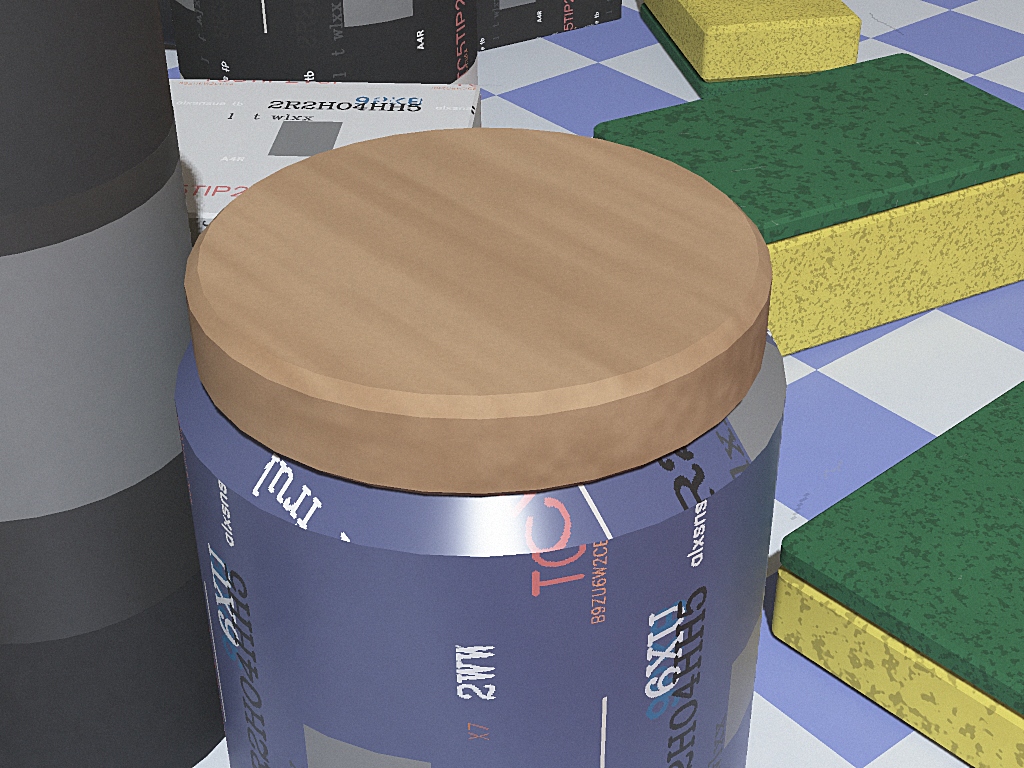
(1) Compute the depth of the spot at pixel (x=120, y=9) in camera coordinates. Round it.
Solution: 0.21 m
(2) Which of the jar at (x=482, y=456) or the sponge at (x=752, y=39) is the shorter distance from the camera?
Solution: the jar
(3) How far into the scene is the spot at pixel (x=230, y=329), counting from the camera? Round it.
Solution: 0.20 m
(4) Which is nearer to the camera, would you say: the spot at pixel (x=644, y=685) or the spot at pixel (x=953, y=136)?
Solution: the spot at pixel (x=644, y=685)
